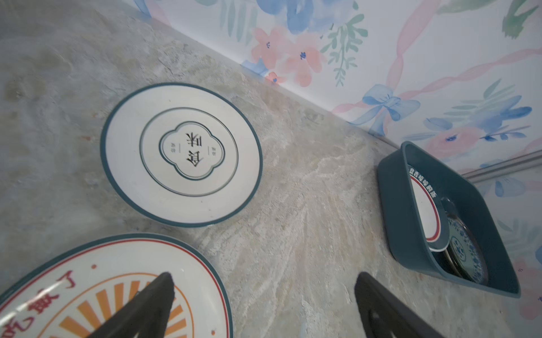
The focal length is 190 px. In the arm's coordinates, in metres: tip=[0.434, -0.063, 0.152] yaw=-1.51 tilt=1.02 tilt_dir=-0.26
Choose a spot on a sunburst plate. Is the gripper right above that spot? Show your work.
Sunburst plate: at (111, 263)
Where the gripper would land: (212, 277)
Offset right in the picture ≈ -0.089 m
Offset up in the picture ≈ 0.010 m
Picture right, in the arm's axes = (cos(yaw), sin(yaw)) = (cos(-1.51), sin(-1.51)) = (0.061, -0.998)
Picture up, in the arm's axes = (-sin(yaw), cos(yaw)) = (0.998, 0.061)
Move = offset right × picture right + offset up × picture up = -0.089 × (0.061, -0.998) + 0.010 × (0.998, 0.061) = (0.005, 0.089) m
New position = tip + move = (0.434, -0.063) + (0.005, 0.089) = (0.439, 0.026) m
Distance to move = √(0.005² + 0.089²) = 0.089 m
Lined up (within 0.02 m)? 0.089 ≥ 0.02, so no
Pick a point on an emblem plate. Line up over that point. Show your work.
Emblem plate: at (182, 155)
Where the gripper would land: (212, 277)
Offset right in the picture ≈ -0.052 m
Offset up in the picture ≈ 0.128 m
Picture right, in the arm's axes = (cos(yaw), sin(yaw)) = (cos(-1.51), sin(-1.51)) = (0.061, -0.998)
Picture up, in the arm's axes = (-sin(yaw), cos(yaw)) = (0.998, 0.061)
Move = offset right × picture right + offset up × picture up = -0.052 × (0.061, -0.998) + 0.128 × (0.998, 0.061) = (0.125, 0.060) m
New position = tip + move = (0.434, -0.063) + (0.125, 0.060) = (0.559, -0.003) m
Distance to move = √(0.125² + 0.060²) = 0.139 m
Lined up before moving (within 0.02 m)? 0.139 ≥ 0.02, so no
